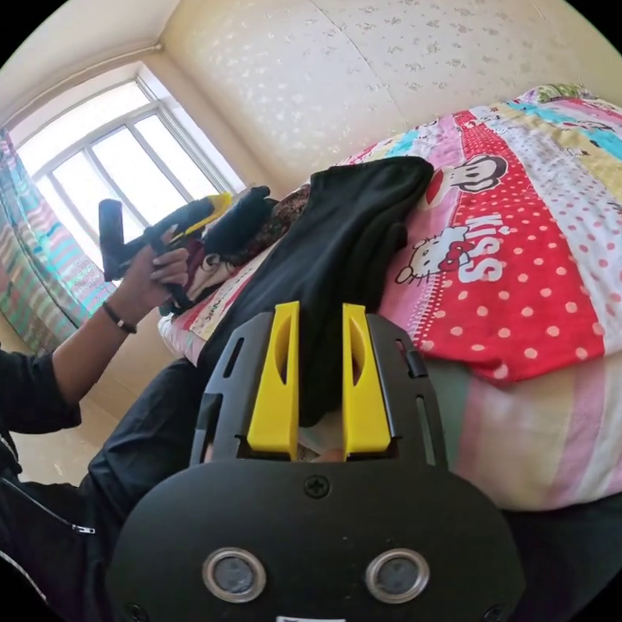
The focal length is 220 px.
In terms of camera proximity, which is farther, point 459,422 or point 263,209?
point 263,209

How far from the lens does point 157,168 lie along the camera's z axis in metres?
1.40

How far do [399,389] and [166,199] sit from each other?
6.857 feet

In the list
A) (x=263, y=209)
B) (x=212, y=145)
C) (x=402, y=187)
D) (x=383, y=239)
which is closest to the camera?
(x=383, y=239)

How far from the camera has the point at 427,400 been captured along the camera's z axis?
68 millimetres

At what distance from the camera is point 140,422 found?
0.32 meters

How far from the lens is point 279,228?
61.9 centimetres

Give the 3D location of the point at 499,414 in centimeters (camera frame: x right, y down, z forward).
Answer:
(9.6, 5.3, 8.3)

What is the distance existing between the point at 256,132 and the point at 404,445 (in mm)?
2256

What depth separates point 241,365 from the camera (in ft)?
0.27

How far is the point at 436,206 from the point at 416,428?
12.38 inches

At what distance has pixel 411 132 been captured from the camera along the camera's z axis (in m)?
0.98

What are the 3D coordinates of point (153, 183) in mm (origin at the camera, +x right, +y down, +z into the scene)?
(-1284, -1040, 1394)

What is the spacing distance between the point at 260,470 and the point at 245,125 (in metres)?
2.32

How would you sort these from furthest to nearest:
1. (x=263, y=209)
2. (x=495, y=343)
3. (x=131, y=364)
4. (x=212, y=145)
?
(x=212, y=145) → (x=131, y=364) → (x=263, y=209) → (x=495, y=343)

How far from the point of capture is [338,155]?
4.808 feet

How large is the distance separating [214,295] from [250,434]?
55.1cm

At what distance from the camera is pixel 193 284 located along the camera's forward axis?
67.1cm

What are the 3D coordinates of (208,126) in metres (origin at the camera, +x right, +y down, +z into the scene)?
(-0.915, -1.635, 1.478)

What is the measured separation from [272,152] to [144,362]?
192.4cm

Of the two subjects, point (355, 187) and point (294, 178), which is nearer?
point (355, 187)

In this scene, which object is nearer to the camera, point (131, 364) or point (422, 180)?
point (422, 180)

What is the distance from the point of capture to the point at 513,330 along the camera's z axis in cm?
9.2
